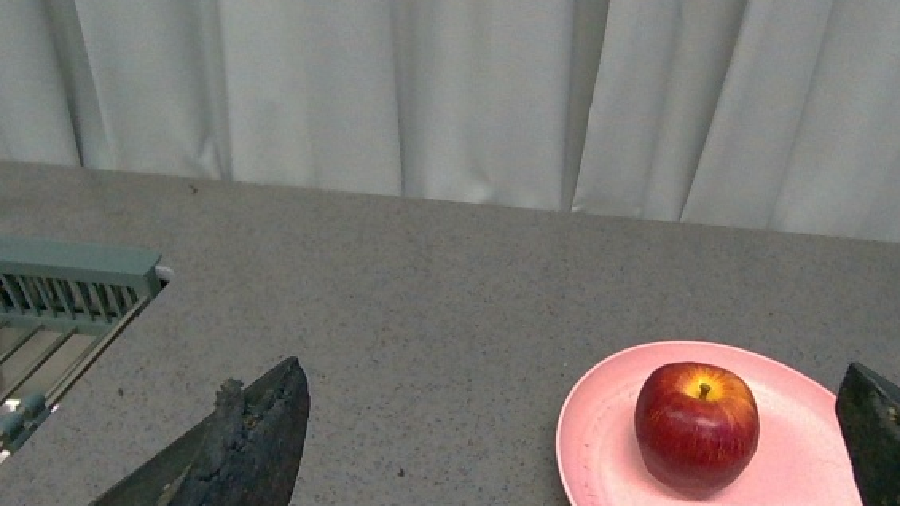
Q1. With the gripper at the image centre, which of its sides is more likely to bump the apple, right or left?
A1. right

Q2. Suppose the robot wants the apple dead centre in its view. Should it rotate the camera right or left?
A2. right

